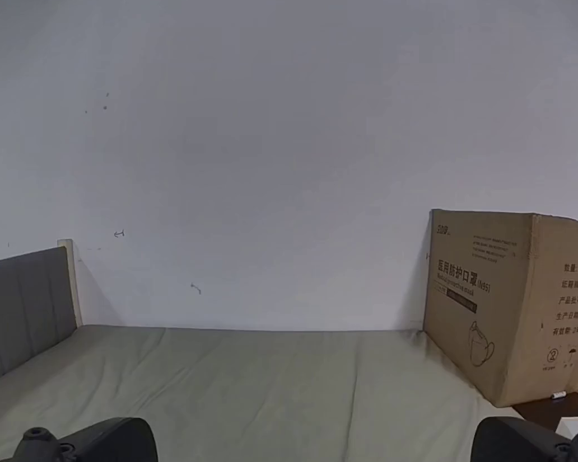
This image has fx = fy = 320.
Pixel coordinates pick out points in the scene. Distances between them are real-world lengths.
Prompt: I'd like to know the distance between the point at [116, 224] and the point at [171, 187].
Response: 28.9 centimetres.

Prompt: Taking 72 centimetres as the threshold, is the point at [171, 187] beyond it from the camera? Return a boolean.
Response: True

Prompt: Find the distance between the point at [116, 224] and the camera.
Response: 121.4 centimetres.

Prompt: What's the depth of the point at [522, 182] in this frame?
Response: 115.0 centimetres.

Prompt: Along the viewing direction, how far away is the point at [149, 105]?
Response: 118.7 centimetres.

